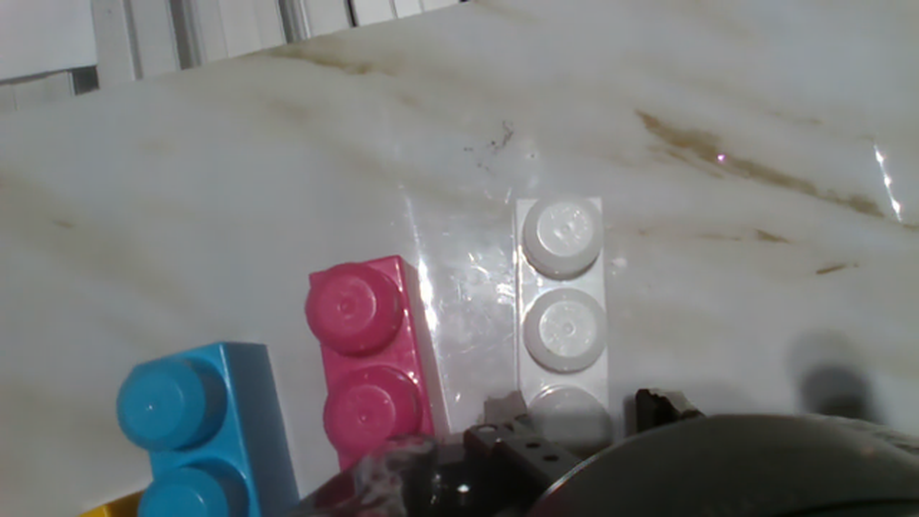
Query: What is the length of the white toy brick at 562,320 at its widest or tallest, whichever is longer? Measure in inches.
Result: approximately 2.7 inches
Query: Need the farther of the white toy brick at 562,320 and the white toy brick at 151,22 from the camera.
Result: the white toy brick at 151,22
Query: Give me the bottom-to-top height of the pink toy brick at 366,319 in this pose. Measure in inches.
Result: approximately 2.3 inches
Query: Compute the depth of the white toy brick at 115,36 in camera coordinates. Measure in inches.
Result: approximately 10.6 inches
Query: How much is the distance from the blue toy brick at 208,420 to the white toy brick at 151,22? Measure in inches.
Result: approximately 6.8 inches
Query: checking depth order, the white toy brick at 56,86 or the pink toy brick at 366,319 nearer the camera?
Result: the pink toy brick
